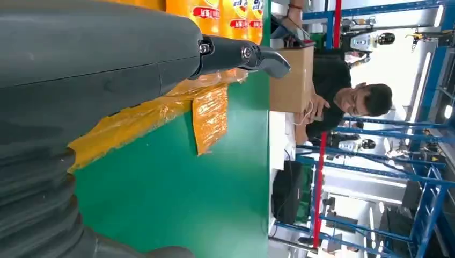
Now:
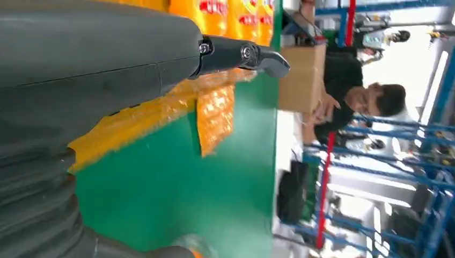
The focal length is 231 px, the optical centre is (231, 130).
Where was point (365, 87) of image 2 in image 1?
[353, 87]
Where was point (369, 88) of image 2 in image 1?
[357, 88]
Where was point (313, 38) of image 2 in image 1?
[301, 41]
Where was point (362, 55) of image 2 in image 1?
[349, 57]
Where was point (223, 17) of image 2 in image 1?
[215, 22]
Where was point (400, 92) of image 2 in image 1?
[386, 91]
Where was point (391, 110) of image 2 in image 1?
[379, 109]
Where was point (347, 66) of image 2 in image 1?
[335, 68]
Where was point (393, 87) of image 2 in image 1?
[379, 86]
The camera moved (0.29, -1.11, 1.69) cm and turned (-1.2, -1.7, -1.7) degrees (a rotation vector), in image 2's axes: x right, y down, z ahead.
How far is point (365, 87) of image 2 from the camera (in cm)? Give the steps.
In image 1: (353, 87)
Lens distortion: small
Corrected for the turn = (353, 87) rotated by (1.2, 1.7, 1.7) degrees = (364, 85)
Shift in y = 85 - 87 = -2 px, too small to triangulate
Depth by eye ≈ 126.9 cm
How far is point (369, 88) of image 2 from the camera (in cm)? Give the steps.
In image 1: (357, 88)
Lens distortion: small
Corrected for the turn = (357, 88) rotated by (1.2, 1.7, 1.7) degrees = (368, 86)
Shift in y = 86 - 88 = -2 px, too small to triangulate
Depth by eye ≈ 123.2 cm
